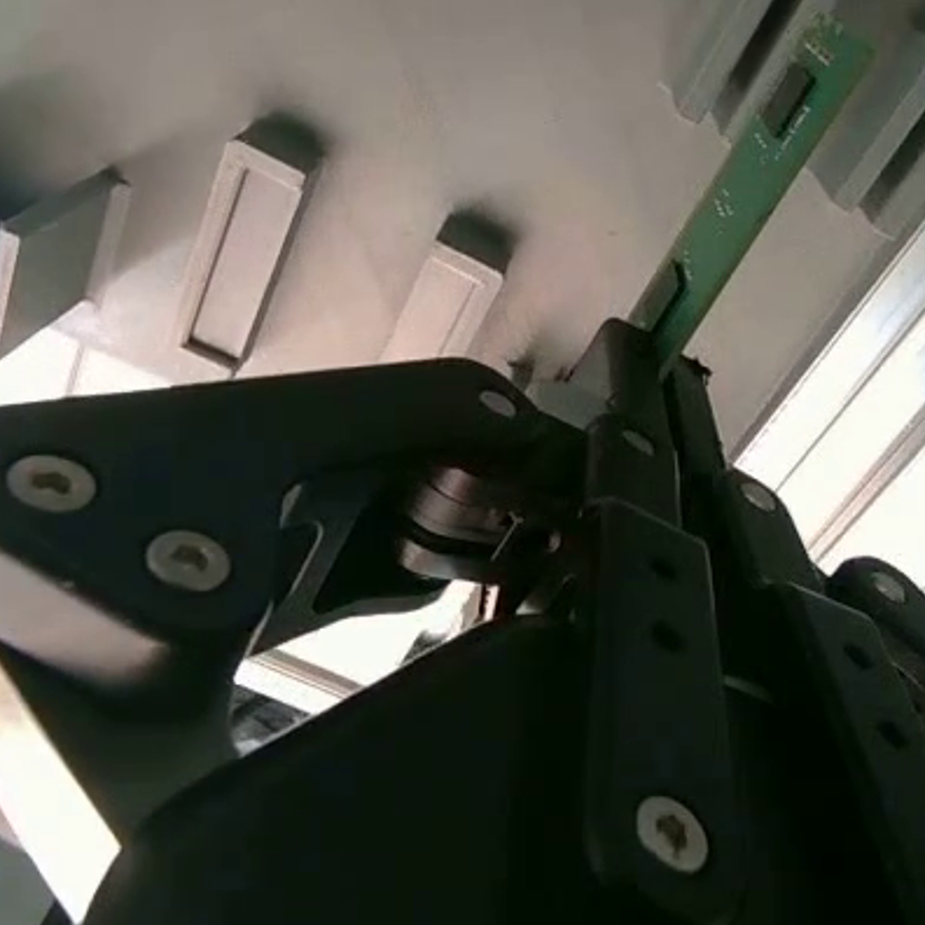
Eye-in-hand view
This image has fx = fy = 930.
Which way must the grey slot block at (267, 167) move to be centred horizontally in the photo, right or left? Right
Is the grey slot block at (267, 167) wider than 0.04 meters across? No
